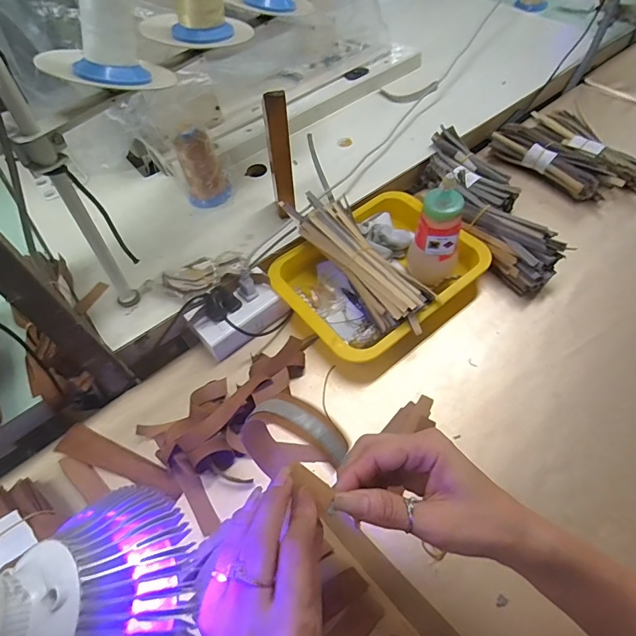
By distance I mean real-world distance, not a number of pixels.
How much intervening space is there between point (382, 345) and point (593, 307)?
0.290 meters

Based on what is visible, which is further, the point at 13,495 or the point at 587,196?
the point at 587,196

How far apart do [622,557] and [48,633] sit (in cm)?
46.2

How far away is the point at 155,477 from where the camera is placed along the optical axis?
46.3cm

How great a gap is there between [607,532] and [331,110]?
28.81 inches

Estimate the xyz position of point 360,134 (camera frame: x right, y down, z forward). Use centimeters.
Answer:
(7.4, -32.1, 74.6)

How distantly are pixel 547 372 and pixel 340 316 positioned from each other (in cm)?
25.9

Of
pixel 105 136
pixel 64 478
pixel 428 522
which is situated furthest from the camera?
pixel 105 136

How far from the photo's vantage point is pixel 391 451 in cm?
27.5

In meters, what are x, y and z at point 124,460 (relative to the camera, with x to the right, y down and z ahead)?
(-0.218, 0.160, 0.479)

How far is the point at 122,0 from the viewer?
38.5 centimetres

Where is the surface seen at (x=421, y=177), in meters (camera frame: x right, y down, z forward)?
(0.172, -0.234, 0.709)

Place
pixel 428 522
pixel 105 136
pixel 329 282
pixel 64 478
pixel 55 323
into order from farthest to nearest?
pixel 105 136, pixel 329 282, pixel 64 478, pixel 55 323, pixel 428 522

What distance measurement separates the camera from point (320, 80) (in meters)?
0.802

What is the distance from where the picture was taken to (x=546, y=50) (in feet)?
3.219

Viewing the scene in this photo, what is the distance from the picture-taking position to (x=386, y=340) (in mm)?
498

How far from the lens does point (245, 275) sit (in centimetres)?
53.4

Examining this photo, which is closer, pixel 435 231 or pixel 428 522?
pixel 428 522

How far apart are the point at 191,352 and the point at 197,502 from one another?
18.9 centimetres

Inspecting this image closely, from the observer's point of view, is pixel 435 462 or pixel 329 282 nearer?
pixel 435 462

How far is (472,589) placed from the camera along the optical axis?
1.280 ft

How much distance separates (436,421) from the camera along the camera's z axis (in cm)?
47.9

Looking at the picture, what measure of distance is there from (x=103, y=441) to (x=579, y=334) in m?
0.589
